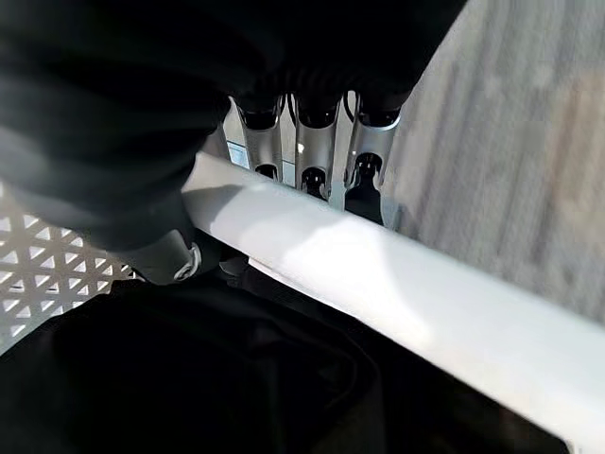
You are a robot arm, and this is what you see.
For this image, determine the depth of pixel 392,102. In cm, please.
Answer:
9.8 cm
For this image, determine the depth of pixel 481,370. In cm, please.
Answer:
7.8 cm
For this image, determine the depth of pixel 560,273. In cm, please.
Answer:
63.3 cm
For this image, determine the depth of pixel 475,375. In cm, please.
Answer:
7.9 cm
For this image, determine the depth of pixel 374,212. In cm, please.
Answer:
12.5 cm
